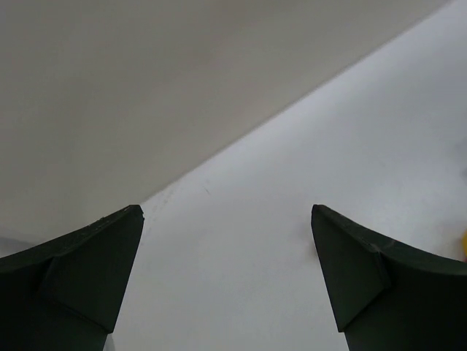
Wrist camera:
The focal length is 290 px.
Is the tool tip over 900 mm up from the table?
No
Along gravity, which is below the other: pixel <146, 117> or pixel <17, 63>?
Pixel <146, 117>
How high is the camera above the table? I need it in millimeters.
509 mm
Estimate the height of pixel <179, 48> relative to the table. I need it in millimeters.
253 mm
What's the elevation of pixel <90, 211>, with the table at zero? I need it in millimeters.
68 mm
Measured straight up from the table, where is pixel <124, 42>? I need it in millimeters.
302 mm
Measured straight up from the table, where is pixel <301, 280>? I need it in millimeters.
0 mm
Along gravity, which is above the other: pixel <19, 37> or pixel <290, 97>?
Pixel <19, 37>
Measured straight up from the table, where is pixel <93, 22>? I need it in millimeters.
340 mm
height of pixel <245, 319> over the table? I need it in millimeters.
0 mm
